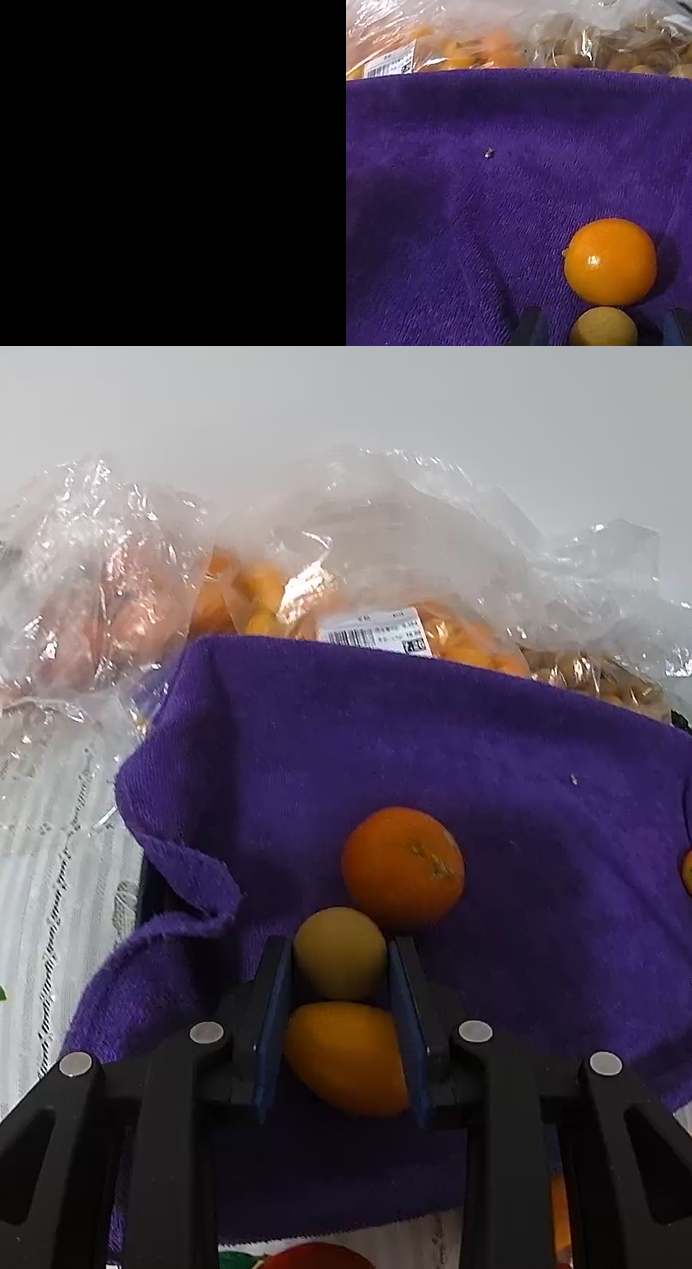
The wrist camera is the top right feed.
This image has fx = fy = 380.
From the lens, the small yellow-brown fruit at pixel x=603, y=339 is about 4.3 inches away.
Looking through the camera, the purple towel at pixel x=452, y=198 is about 7.6 inches away.
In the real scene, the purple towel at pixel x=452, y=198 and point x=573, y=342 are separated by 4.1 inches, point to point.
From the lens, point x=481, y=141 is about 8.7 inches away.
